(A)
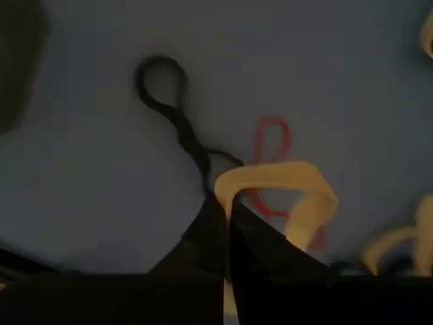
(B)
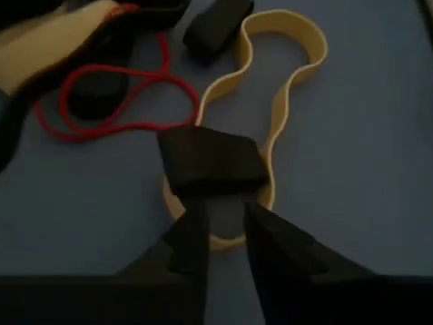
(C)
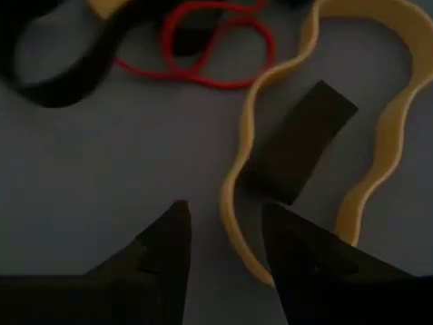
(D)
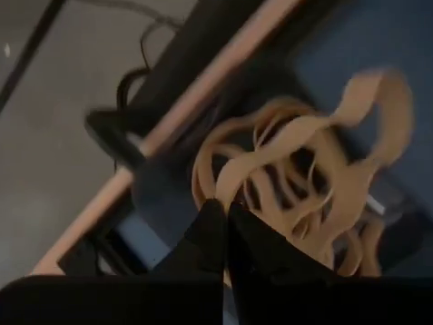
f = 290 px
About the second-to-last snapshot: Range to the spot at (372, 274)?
5.9 cm
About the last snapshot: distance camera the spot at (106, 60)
125.9 cm
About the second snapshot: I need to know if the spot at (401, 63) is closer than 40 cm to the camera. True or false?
true
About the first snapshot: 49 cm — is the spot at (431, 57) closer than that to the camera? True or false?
true
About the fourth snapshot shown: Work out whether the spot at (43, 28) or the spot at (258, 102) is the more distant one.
the spot at (43, 28)
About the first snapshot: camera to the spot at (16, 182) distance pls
26.0 cm
